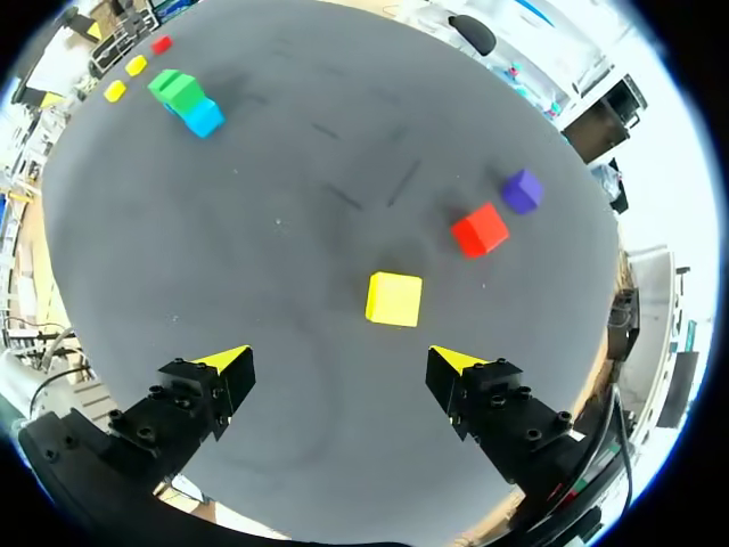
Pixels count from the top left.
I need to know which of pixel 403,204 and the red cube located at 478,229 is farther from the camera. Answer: Pixel 403,204
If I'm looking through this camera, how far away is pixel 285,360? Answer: 16.9 cm
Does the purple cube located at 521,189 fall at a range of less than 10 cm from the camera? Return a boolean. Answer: False
